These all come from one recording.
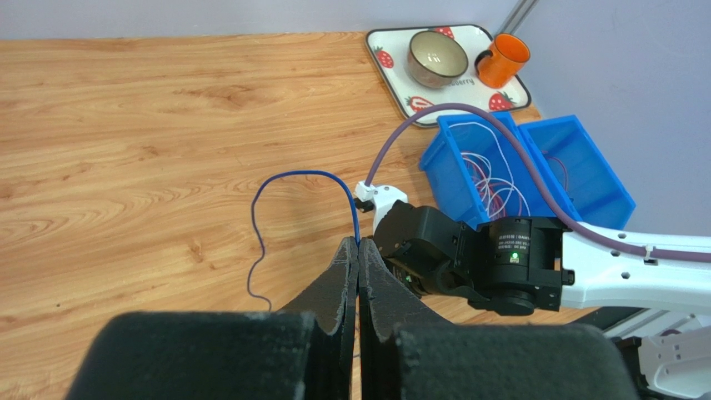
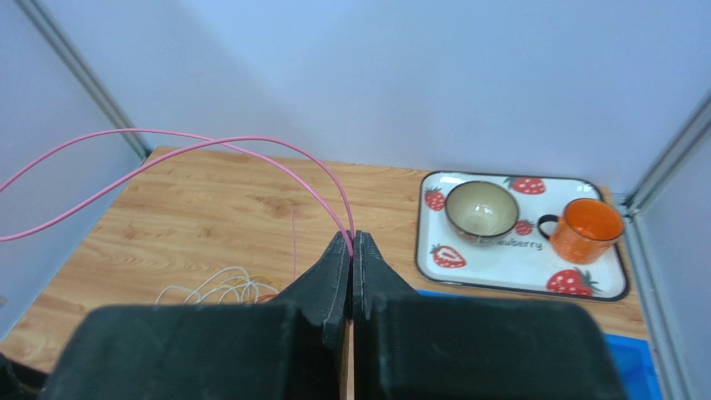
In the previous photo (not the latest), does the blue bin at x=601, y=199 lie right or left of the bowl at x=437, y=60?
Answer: right
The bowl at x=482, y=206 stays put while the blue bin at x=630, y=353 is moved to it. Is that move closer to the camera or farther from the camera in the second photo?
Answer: farther
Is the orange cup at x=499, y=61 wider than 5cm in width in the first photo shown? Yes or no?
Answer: Yes.
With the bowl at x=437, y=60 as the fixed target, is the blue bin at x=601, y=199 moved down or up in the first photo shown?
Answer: up
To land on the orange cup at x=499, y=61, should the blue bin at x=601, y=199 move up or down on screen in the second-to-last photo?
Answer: up
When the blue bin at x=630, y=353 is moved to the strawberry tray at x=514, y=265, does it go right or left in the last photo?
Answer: left
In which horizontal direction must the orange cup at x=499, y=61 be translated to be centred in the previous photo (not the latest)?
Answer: left
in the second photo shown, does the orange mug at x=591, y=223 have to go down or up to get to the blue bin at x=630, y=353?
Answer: down
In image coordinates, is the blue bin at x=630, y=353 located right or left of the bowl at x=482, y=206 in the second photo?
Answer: right
